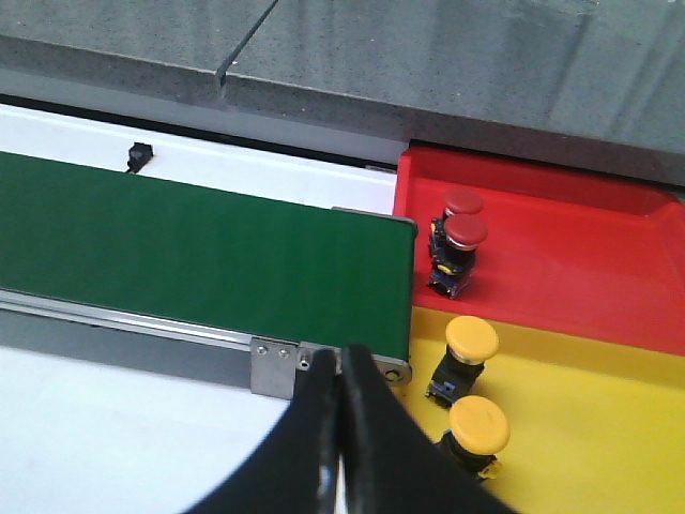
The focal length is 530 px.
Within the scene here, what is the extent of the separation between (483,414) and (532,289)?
223 millimetres

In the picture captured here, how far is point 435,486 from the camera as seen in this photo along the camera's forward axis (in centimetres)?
6.6

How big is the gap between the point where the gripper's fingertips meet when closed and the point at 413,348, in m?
0.35

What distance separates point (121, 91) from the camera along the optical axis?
2.057 ft

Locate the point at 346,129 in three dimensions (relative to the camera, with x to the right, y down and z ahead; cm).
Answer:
(0.8, -13.4, 61.3)

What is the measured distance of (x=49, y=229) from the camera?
1.376 feet

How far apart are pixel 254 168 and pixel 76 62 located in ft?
0.75

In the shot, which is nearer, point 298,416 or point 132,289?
point 298,416

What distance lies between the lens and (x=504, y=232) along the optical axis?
0.58 metres

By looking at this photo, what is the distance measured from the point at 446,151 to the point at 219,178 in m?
0.27

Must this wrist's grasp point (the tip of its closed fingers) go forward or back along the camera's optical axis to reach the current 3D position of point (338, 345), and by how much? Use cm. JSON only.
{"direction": "forward", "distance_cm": 25.0}

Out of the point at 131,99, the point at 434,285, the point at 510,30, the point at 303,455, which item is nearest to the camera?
the point at 303,455

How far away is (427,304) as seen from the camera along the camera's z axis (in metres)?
0.45

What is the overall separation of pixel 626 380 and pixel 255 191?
1.346ft

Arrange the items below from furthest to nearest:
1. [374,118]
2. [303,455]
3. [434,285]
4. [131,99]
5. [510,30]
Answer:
[510,30], [131,99], [374,118], [434,285], [303,455]

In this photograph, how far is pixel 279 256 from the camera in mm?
423

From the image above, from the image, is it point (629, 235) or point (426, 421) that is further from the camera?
point (629, 235)

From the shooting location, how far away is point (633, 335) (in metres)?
0.45

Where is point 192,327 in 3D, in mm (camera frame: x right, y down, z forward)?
(-103, 58, 370)

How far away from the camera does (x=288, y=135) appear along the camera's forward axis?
640mm

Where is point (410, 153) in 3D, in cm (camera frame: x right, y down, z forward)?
(8.4, -10.7, 62.3)

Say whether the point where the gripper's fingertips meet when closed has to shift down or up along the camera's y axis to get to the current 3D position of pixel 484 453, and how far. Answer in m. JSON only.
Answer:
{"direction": "down", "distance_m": 0.094}

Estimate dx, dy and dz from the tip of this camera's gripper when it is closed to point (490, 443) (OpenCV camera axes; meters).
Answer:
(0.089, 0.088, 0.204)

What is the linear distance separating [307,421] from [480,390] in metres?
0.38

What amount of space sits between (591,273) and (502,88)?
0.24 metres

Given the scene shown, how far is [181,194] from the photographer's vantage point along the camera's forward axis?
1.522 feet

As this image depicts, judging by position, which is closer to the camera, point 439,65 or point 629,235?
point 629,235
